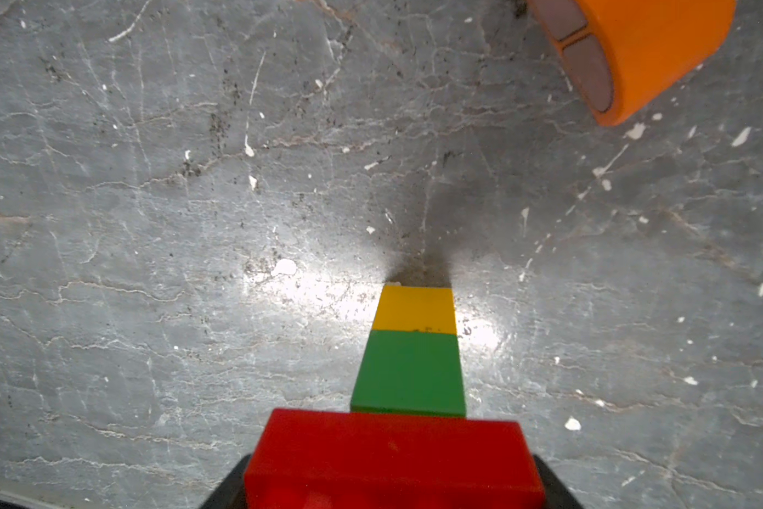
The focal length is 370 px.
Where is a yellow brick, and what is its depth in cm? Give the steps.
Pixel: (412, 308)
Edges: (378, 307), (454, 311)
Size in pixels = √((454 - 378)² + (311 - 307)²) = 76 px
Real size ≈ 3.1 cm
Depth = focal length × real size / size in pixels = 370 × 3.1 / 76 = 15.1 cm
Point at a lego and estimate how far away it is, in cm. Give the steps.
Pixel: (386, 500)
Edges: (247, 499), (542, 499)
Size in pixels = 542 - 247 = 295 px
Real size ≈ 6.3 cm
Depth = focal length × real size / size in pixels = 370 × 6.3 / 295 = 7.9 cm
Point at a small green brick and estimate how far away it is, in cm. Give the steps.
Pixel: (408, 381)
Edges: (360, 370), (461, 375)
Size in pixels = √((461 - 360)² + (375 - 370)²) = 101 px
Real size ≈ 3.1 cm
Depth = focal length × real size / size in pixels = 370 × 3.1 / 101 = 11.4 cm
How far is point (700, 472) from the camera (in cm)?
18.8
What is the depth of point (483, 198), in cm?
15.4
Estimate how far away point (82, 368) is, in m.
0.208
